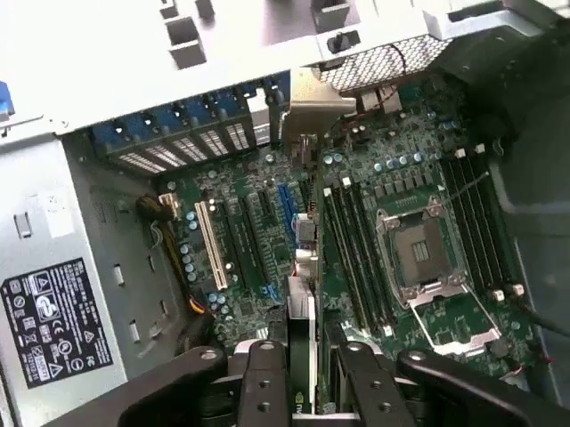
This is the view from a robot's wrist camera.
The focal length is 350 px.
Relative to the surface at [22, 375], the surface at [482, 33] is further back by 4.3cm.
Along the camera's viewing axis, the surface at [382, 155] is 35.1cm out.
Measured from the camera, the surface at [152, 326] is 25.6cm away.
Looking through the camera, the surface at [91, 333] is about 19.9cm away.
